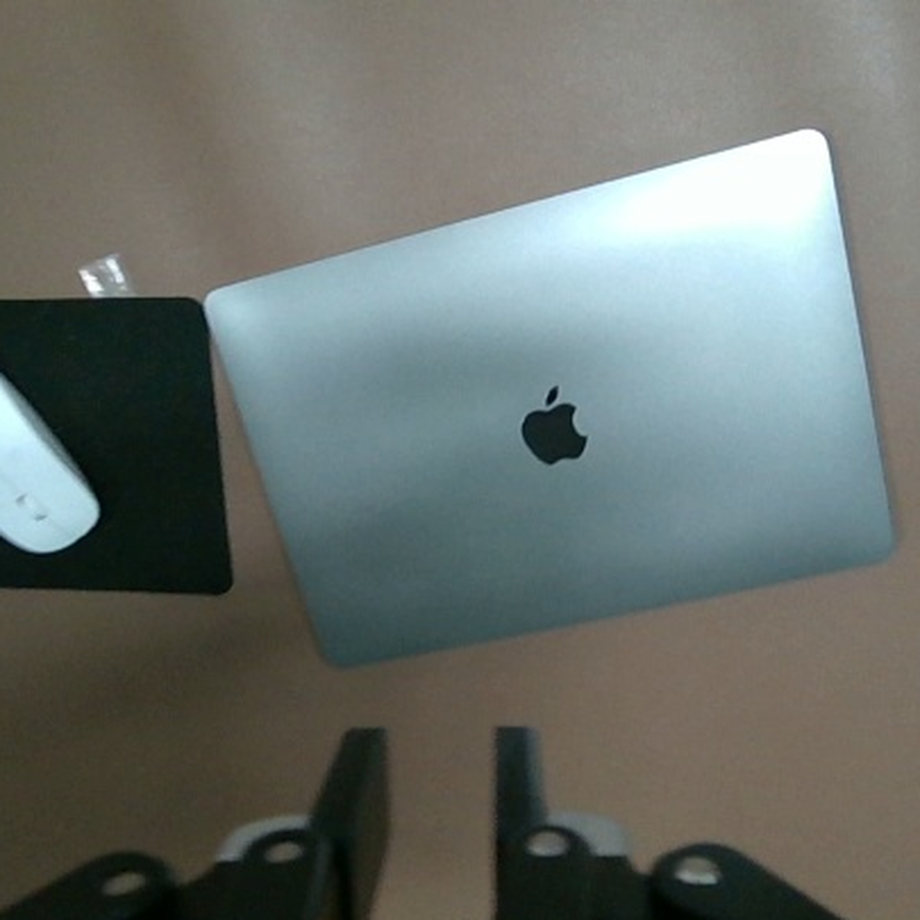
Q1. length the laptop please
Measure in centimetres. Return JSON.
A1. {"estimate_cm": 30.0}

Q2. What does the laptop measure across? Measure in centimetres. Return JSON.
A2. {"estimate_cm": 20.9}

